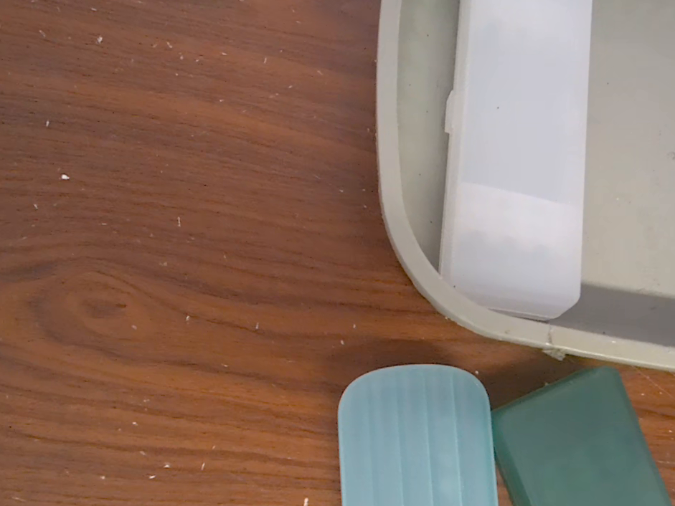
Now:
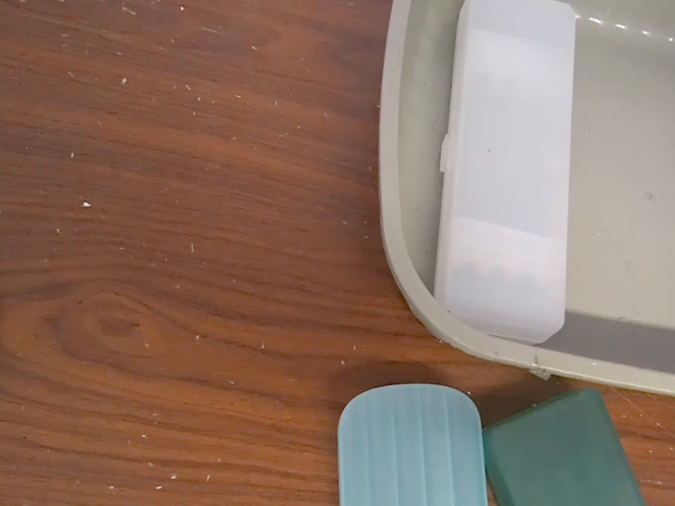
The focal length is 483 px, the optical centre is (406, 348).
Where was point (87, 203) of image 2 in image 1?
[65, 175]
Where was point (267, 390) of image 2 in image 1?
[263, 372]
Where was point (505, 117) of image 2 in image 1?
[515, 70]
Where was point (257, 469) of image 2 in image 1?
[254, 455]
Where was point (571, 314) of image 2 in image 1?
[587, 287]
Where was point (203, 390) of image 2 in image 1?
[195, 374]
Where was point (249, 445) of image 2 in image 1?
[246, 431]
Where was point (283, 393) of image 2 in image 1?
[280, 376]
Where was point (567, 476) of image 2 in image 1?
[581, 460]
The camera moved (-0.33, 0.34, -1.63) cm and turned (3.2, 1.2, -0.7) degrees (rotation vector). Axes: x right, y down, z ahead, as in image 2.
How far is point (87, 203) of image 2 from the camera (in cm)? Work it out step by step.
Match in image 1: (65, 175)
Lens distortion: small, but non-square pixels can throw off triangulation
Estimated depth ≈ 25.4 cm
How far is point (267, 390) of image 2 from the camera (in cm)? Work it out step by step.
Match in image 1: (263, 372)
Lens distortion: small
Corrected for the turn = (263, 372) rotated by (-3.2, -1.2, 0.7) degrees = (251, 398)
Disparity in x = 251 - 267 = -16 px
Pixels from centre = 251 - 406 = -155 px
Depth = (focal length * move right - pixels from centre * move ahead) / disparity = (483 * (-0.33) - (-155) * (-1.63)) / (-16) = (-159.39 - 252.65) / (-16) = -412.04 / (-16) = 25.8 cm
